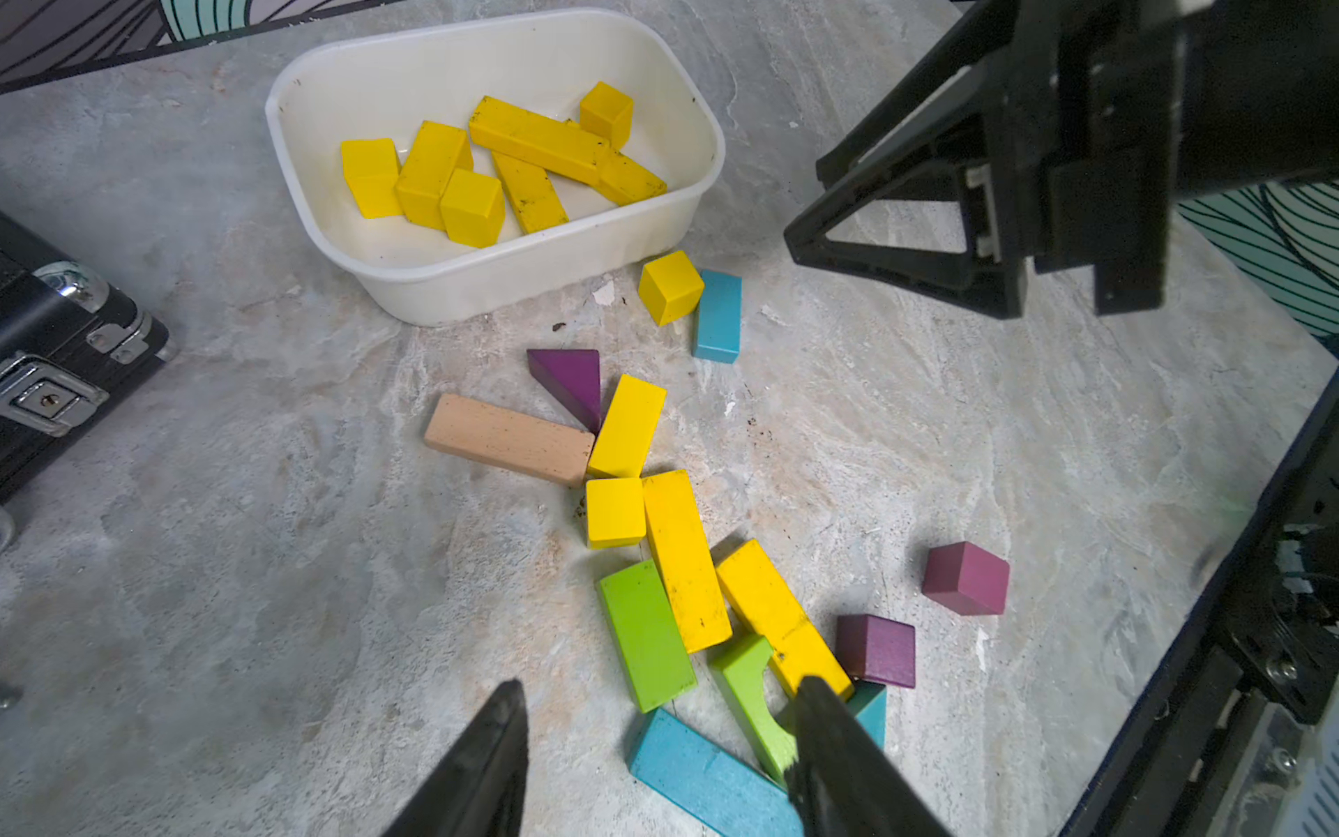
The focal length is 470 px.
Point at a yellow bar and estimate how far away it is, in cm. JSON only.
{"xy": [681, 550], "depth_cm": 25.9}
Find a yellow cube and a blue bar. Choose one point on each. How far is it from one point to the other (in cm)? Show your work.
Yellow cube: at (369, 158), depth ≈ 29.0 cm
Blue bar: at (722, 294), depth ≈ 32.4 cm
Offset in the image plane ≈ 23.3 cm
Depth offset = 32.4 - 29.0 = 3.4 cm
Distance = sqrt(offset in the image plane^2 + depth offset^2) = sqrt(23.3^2 + 3.4^2) = 23.5 cm
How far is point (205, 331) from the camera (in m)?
0.270
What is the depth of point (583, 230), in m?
0.259
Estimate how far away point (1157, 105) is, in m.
0.094
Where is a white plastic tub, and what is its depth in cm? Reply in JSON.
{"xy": [360, 88], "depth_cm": 28.9}
